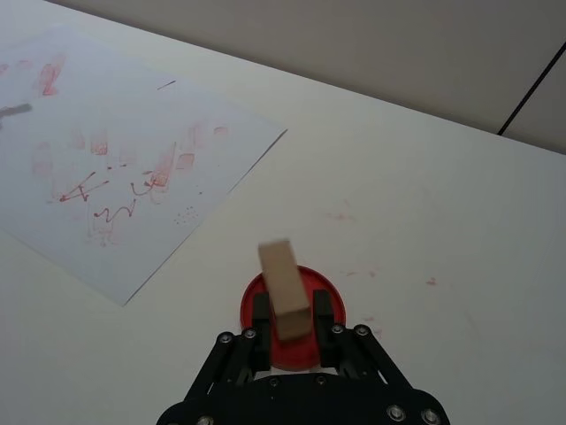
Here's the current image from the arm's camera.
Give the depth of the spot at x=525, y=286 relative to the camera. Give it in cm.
25.6
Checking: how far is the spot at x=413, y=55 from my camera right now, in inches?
14.5
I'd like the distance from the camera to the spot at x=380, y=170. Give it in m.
0.297
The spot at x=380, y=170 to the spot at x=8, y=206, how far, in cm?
28.4
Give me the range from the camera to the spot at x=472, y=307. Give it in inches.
9.5
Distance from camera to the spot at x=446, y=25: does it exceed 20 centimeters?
Yes.
